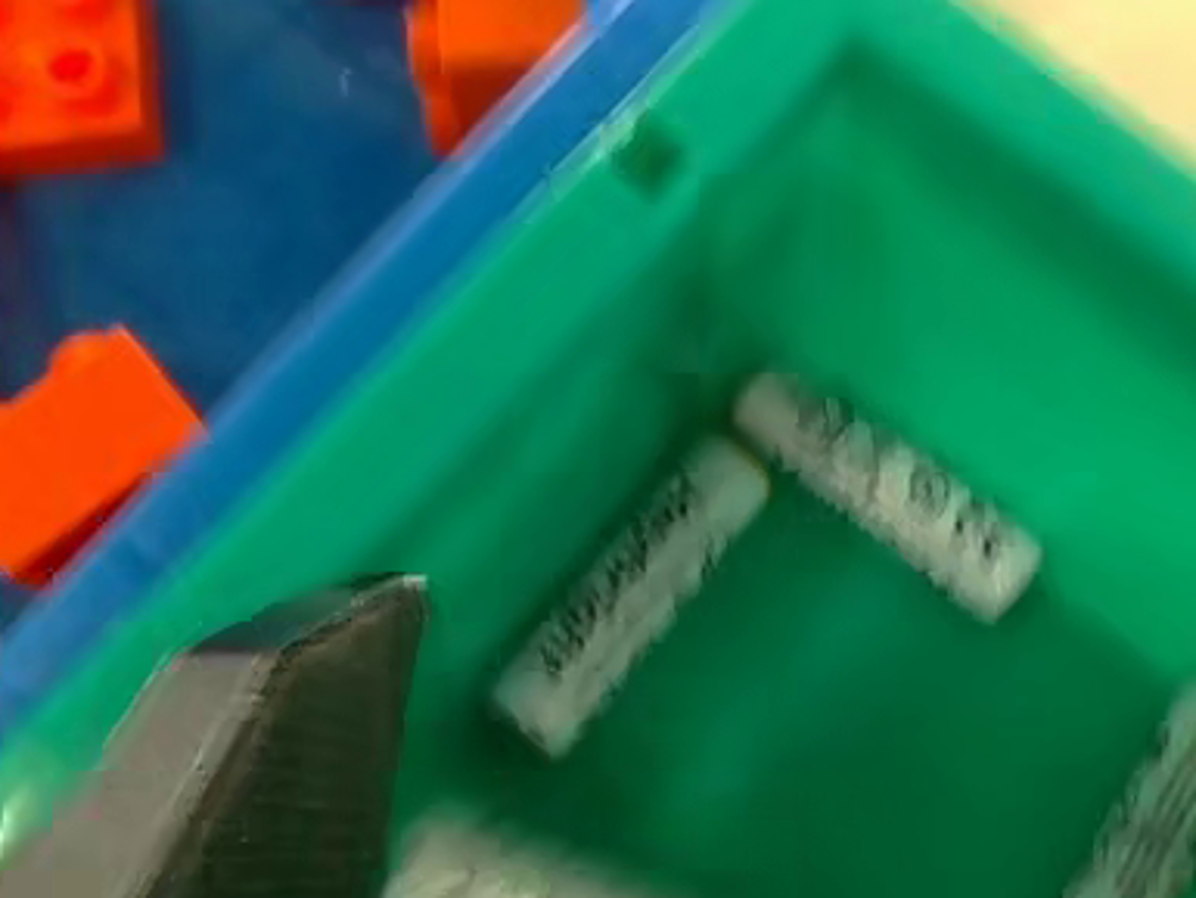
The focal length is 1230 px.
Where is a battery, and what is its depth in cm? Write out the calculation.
Pixel: (868, 473)
Edge pixels: (753, 383), (1022, 588)
Apparent span = sqrt((1022 - 753)**2 + (588 - 383)**2) = 338 px
True span ~ 5.0 cm
Depth = focal length * true span / apparent span = 1230 * 5.0 / 338 = 18.2 cm
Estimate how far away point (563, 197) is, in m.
0.112
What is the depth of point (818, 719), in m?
0.180
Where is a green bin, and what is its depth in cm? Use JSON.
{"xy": [855, 197], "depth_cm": 14.0}
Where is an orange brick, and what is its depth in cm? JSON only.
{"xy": [38, 54], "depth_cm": 18.4}
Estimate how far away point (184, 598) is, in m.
0.103
